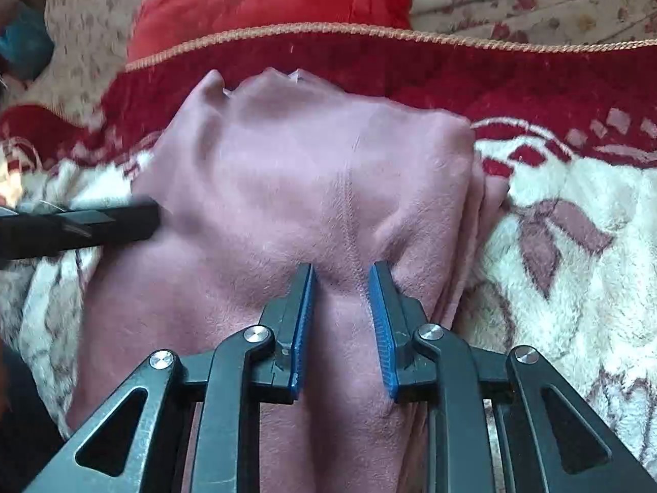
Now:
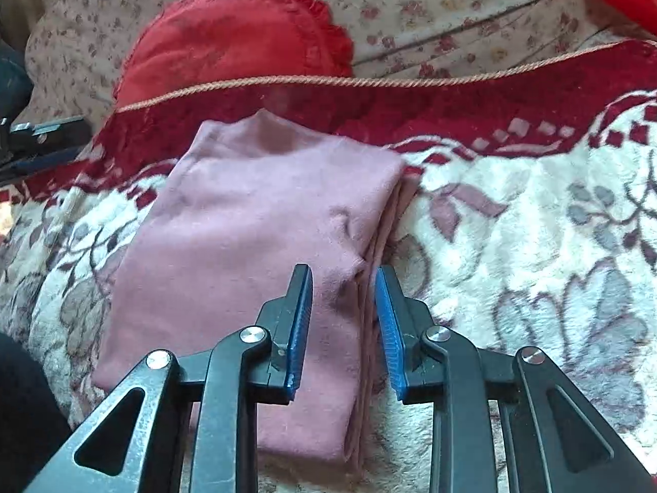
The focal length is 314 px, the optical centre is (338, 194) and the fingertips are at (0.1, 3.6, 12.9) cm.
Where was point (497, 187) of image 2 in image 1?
[602, 207]
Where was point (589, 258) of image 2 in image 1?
out of view
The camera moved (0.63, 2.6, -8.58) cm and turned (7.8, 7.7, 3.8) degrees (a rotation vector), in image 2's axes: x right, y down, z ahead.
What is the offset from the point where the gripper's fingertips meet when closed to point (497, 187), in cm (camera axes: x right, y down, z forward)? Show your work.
In image 1: (602, 207)
Lens distortion: large, but it mostly cancels out here
With the camera's turn undone = (602, 207) rotated by (-7.8, -7.7, -3.8) degrees = (541, 232)
Disparity in y = 232 − 187 = 45 px
Pixels from centre = 232 − 194 = 38 px
Depth = (focal length × move down − pixels from centre × move ahead) / disparity = (314 × 2.6 − 38 × (-8.58)) / 45 = (816.4 − (-326.04)) / 45 = 1142.44 / 45 = 25.4 cm
Right of the camera ≈ 14.2 cm
Down from the camera ≈ -0.7 cm
From the fingertips = (right, down, depth) − fingertips = (14.2, -0.7, 25.4) − (0.1, 3.6, 12.9) = (14.1, -4.3, 12.5) cm
Would closing now pinch that exact spot? no
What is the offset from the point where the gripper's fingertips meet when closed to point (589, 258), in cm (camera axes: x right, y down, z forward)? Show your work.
In image 1: out of view, so can't triangulate
Estimated depth ≈ 17.0 cm
Right of the camera ≈ 18.1 cm
Down from the camera ≈ 4.6 cm
From the fingertips = (right, down, depth) − fingertips = (18.1, 4.6, 17.0) − (0.1, 3.6, 12.9) = (18.0, 1.0, 4.1) cm
Would closing now pinch that exact spot? no
